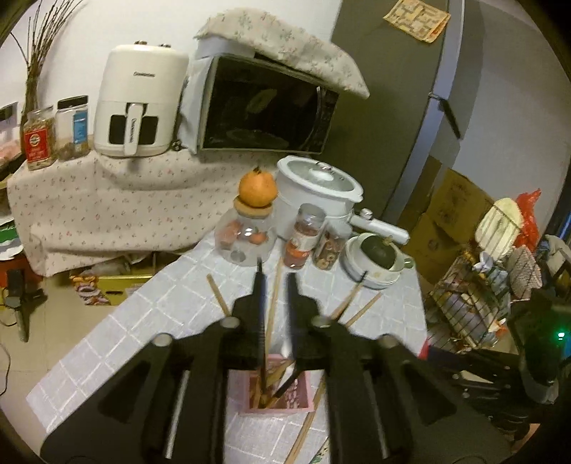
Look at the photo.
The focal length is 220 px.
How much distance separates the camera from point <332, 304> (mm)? Its depth is about 440 millimetres.
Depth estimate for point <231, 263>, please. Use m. Close to 0.468 metres.
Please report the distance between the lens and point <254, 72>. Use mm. 446 millimetres or so.
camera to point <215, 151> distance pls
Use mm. It's 574 millimetres away.
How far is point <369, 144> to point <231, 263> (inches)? 27.3 inches or so.
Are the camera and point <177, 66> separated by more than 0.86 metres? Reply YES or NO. NO
